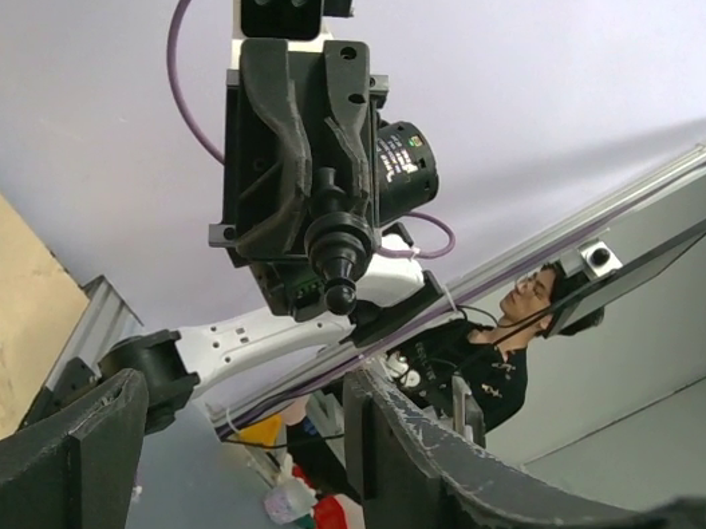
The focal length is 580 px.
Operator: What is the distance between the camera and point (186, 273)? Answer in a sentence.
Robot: The camera sees point (186, 273) at a depth of 32.1 inches.
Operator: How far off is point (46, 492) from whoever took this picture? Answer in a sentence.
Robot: Point (46, 492) has a depth from the camera of 2.9 inches.
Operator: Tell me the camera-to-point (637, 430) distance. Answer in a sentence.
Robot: In this image, the depth of point (637, 430) is roughly 122.3 inches.
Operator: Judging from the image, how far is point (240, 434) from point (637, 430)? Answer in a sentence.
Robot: The estimated distance from point (637, 430) to point (240, 434) is 109.7 inches.
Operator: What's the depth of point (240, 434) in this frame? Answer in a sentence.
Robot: The estimated depth of point (240, 434) from the camera is 36.1 inches.
